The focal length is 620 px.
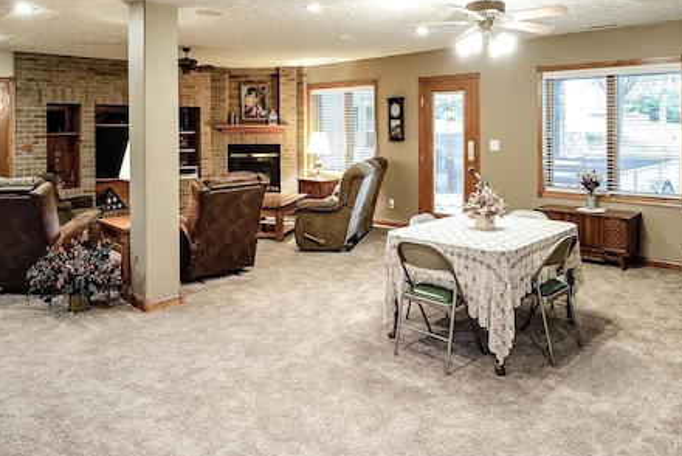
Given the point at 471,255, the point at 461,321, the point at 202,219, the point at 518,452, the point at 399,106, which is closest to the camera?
the point at 518,452

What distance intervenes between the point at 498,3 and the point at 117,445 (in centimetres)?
357

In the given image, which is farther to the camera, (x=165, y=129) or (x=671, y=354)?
(x=165, y=129)

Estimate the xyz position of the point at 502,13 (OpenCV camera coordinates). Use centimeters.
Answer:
(116, -154, 433)

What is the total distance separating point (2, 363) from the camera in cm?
404

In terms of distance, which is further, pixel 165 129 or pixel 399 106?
pixel 399 106

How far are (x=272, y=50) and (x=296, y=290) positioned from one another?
12.4ft

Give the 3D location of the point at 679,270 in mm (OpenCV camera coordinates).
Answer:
(3472, 437, 6224)

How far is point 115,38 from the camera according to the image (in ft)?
23.0

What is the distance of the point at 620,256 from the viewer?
626 centimetres

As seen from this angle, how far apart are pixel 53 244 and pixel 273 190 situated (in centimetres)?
506

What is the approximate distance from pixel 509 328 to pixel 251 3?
11.2 feet

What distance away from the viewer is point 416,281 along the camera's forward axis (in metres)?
4.20

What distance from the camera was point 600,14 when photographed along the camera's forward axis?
18.6ft

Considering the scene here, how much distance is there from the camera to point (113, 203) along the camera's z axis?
869 cm

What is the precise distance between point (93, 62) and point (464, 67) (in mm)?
5235

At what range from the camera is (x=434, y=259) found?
3.65 metres

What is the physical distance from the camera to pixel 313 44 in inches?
297

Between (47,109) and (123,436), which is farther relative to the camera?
(47,109)

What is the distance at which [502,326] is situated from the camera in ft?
11.8

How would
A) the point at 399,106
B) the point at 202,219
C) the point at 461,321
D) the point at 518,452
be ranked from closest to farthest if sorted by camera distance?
the point at 518,452
the point at 461,321
the point at 202,219
the point at 399,106

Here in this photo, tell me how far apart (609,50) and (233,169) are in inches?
241

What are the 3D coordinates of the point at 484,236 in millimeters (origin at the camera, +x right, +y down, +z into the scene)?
(948, 55, 4057)
